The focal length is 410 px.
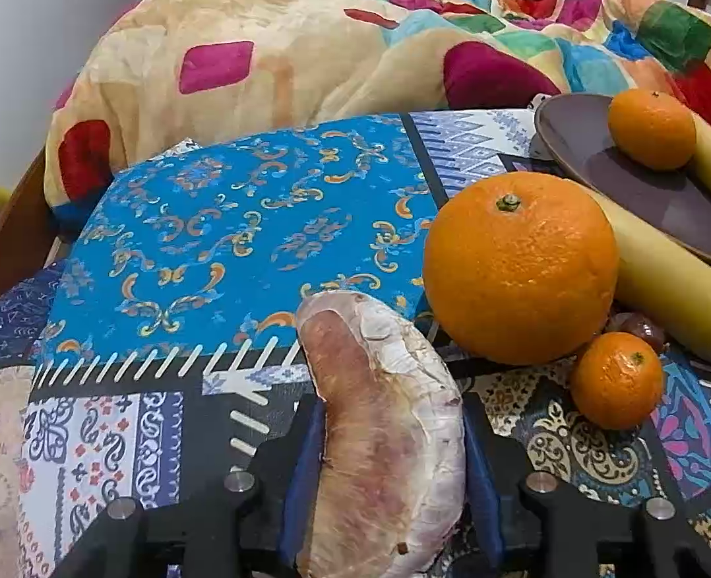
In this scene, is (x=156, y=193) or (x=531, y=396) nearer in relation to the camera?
(x=531, y=396)

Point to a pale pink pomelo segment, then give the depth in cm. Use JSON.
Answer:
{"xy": [384, 458], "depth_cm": 9.8}

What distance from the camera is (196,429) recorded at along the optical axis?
124 millimetres

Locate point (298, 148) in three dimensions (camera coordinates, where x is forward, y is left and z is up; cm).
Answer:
(22.8, 3.4, 8.3)

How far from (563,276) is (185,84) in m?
0.469

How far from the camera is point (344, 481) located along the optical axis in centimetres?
10.1

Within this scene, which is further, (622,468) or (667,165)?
(667,165)

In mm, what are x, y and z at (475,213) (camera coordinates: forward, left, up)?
(114, -35, 22)

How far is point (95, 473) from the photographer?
112mm

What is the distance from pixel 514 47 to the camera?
0.451m

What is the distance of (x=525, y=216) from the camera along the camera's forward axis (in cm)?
10.6

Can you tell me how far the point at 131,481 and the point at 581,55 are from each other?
0.678 meters

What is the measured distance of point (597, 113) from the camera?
23.6 centimetres

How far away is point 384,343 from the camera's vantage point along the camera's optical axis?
0.116 m

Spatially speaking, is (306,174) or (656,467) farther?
(306,174)

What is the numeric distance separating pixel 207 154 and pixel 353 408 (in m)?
0.192

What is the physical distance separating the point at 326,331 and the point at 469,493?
0.218ft

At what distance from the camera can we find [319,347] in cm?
12.9
